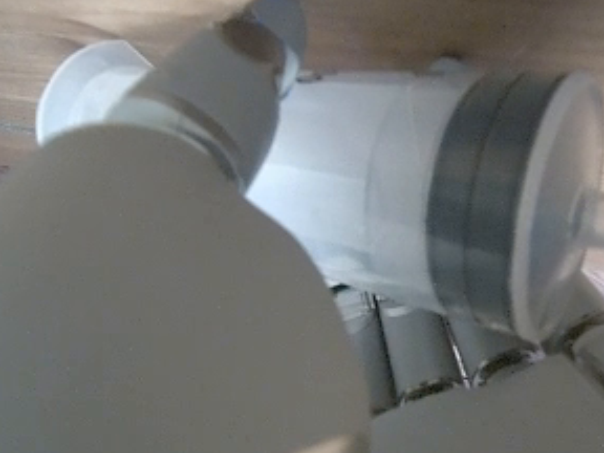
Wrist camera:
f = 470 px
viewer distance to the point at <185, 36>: 0.167 meters
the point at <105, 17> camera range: 0.172 meters
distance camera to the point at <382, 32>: 0.130 meters
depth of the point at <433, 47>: 0.129 meters
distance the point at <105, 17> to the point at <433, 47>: 0.106 meters
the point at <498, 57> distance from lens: 0.124 meters
